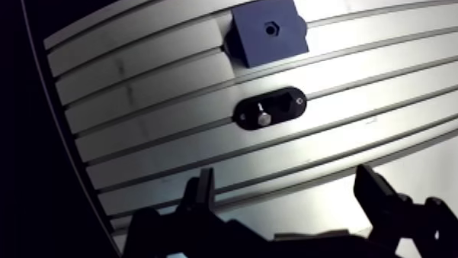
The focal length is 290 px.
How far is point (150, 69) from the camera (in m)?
0.401
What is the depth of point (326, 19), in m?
0.384
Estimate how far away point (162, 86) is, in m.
0.407
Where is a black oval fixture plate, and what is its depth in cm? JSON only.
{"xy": [283, 102], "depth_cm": 39.6}
